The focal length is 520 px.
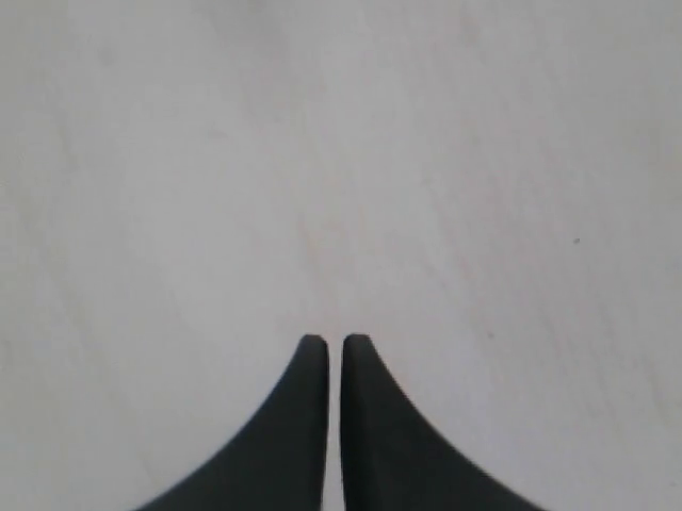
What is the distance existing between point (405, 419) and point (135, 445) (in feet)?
0.393

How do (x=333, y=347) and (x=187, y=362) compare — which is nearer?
(x=333, y=347)

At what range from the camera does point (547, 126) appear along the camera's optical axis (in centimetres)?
13.6

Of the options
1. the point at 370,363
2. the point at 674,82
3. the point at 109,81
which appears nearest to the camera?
the point at 370,363

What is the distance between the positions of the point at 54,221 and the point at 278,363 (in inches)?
3.17

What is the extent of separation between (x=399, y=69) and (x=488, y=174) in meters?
0.036

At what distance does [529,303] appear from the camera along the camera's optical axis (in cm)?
14.3

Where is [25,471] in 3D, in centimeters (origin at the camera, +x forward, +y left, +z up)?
(17.6, 10.4, -7.9)

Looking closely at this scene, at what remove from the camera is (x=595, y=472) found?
146 millimetres

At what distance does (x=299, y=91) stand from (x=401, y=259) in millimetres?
54

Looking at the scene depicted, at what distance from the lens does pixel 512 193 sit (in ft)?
0.457

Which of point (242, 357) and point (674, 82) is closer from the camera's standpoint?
point (674, 82)

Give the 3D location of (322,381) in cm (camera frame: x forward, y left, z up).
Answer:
(9.4, 0.3, -2.7)

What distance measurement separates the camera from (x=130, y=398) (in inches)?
6.52

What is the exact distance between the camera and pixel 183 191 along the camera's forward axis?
0.502 ft

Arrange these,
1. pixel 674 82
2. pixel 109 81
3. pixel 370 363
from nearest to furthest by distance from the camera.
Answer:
pixel 370 363 < pixel 674 82 < pixel 109 81

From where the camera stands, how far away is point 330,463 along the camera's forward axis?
10.3 centimetres

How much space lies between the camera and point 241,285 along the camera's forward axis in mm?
154

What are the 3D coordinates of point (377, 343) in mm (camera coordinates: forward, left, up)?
(150, -11, -32)

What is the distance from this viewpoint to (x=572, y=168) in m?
0.136

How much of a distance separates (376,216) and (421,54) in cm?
4.4

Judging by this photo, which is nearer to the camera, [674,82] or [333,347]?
[333,347]

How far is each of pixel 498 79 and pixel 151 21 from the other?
9.6 centimetres
